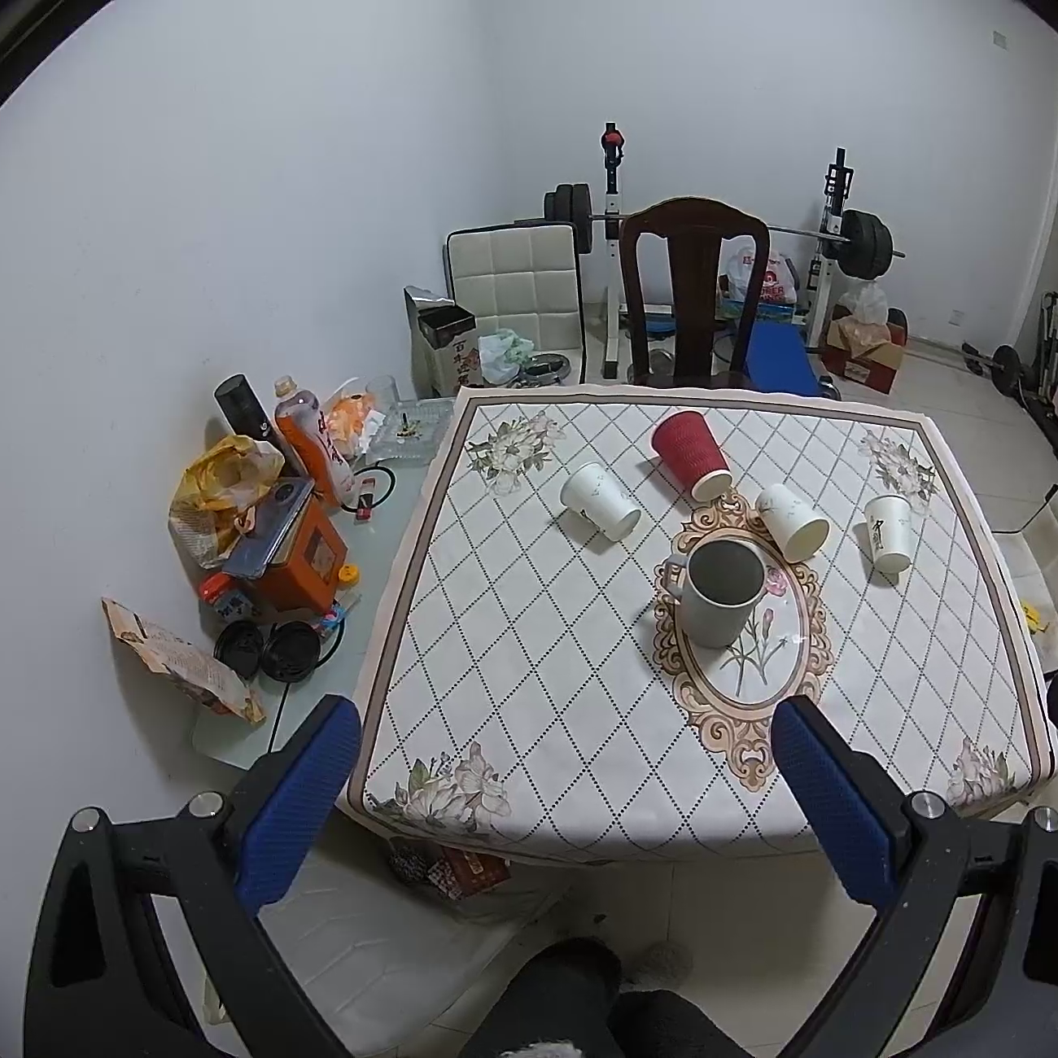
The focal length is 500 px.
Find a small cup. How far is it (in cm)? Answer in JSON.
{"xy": [592, 490], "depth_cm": 62.2}
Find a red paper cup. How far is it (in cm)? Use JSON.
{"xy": [683, 439], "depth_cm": 65.5}
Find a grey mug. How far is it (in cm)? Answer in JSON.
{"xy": [723, 574], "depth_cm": 51.8}
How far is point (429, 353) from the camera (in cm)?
122.3
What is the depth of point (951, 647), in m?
0.50
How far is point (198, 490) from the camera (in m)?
0.52
